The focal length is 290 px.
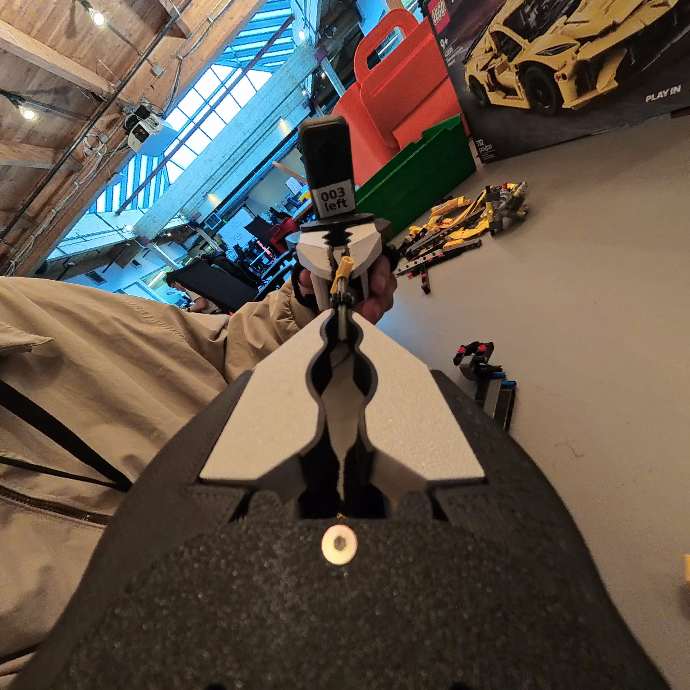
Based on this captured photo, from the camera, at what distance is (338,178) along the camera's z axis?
10.88 inches

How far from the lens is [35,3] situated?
254.9 centimetres

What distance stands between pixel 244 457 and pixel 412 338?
0.281 metres

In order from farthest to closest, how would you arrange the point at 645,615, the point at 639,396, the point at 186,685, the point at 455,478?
the point at 639,396 > the point at 645,615 > the point at 455,478 > the point at 186,685

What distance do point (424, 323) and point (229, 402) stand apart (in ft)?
0.924

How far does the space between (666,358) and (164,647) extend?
0.238m

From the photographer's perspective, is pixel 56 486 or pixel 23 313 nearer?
pixel 56 486

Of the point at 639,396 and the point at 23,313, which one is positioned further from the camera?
the point at 23,313

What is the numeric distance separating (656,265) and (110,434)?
19.60 inches

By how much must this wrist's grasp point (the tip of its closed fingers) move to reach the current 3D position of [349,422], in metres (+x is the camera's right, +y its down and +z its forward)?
(0.006, 0.095, 0.145)

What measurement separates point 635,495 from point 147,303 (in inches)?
20.83

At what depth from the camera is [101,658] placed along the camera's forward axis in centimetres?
3.8

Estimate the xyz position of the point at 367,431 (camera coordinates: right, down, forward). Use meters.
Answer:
(0.006, 0.022, 0.075)

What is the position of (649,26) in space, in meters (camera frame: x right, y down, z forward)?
(0.287, -0.300, 0.272)

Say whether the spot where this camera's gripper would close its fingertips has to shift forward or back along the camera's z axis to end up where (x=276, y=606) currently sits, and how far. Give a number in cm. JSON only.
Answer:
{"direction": "back", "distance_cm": 10.9}

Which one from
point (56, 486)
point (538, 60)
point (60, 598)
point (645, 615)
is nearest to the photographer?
point (645, 615)

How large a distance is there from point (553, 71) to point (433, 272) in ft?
0.919

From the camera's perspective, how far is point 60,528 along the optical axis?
0.249 metres

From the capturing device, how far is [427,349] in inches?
11.74

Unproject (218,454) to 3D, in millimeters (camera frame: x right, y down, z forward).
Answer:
(-30, 26, 69)

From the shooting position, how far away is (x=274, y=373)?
0.309 feet

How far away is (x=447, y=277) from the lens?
36.9 centimetres

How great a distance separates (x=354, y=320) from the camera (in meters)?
0.123

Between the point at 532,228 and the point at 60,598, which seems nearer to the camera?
the point at 60,598

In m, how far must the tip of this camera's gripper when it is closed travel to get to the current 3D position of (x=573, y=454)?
0.146

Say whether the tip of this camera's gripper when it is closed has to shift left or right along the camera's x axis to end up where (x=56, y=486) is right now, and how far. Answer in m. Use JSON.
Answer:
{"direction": "left", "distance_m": 0.262}

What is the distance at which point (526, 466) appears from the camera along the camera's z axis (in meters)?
0.066
